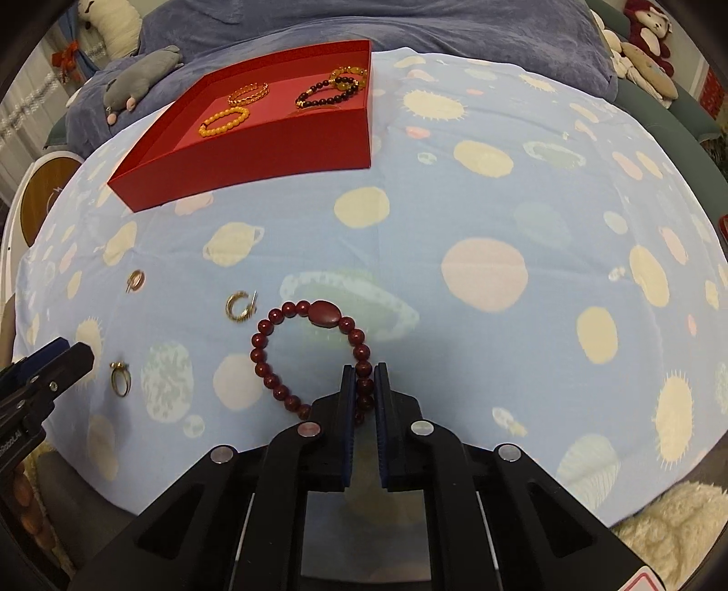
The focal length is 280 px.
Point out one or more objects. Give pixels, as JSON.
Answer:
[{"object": "dark red bead bracelet", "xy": [270, 323]}]

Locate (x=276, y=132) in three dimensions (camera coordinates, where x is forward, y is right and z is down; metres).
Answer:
(0.148, -0.056, -0.110)

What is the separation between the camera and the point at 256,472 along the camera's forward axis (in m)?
0.06

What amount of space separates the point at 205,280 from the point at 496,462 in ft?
0.57

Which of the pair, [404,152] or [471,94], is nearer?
[404,152]

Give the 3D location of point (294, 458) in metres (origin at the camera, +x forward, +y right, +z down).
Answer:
(0.063, -0.018, 0.039)

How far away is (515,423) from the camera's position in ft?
0.36

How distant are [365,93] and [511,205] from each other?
120mm

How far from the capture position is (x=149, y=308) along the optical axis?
153mm

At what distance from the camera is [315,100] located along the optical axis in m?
0.24

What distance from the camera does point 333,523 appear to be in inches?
3.85

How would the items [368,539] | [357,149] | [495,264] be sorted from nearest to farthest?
1. [368,539]
2. [495,264]
3. [357,149]

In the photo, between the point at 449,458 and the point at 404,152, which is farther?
the point at 404,152

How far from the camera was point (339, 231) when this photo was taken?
161 millimetres

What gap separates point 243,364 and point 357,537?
102 mm

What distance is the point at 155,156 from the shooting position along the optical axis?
212 millimetres

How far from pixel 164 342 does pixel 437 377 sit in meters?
0.16

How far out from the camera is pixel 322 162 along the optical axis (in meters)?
0.17
